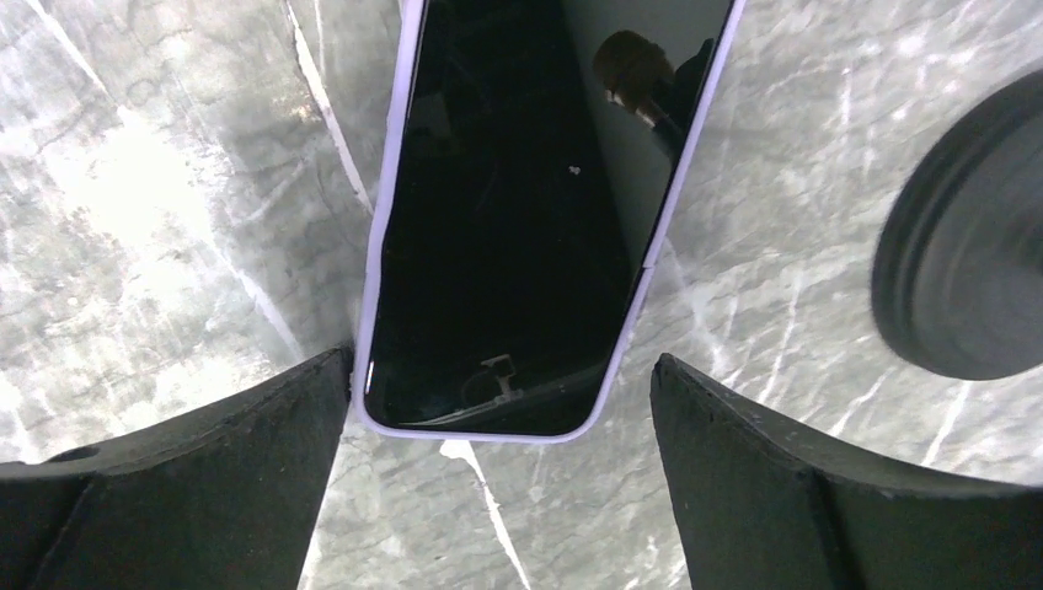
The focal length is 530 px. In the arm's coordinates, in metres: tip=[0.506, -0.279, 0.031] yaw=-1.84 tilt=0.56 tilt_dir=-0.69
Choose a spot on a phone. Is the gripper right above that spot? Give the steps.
Phone: pixel (540, 209)
Going straight down, the gripper lands at: (496, 355)
Error right in the image ≈ 0.012 m
Error up in the image ≈ 0.042 m
Image right, in the arm's axes = (cos(yaw), sin(yaw)) = (cos(-1.84), sin(-1.84)) = (-0.266, -0.964)
Image up, in the arm's axes = (-sin(yaw), cos(yaw)) = (0.964, -0.266)
Move = error right × image right + error up × image up = 0.012 × (-0.266, -0.964) + 0.042 × (0.964, -0.266) = (0.037, -0.023) m
New position = tip + move = (0.506, -0.279) + (0.037, -0.023) = (0.543, -0.302) m
Length of the move = √(0.037² + (-0.023)²) = 0.044 m
Lined up (within 0.02 m)? 0.044 ≥ 0.02, so no
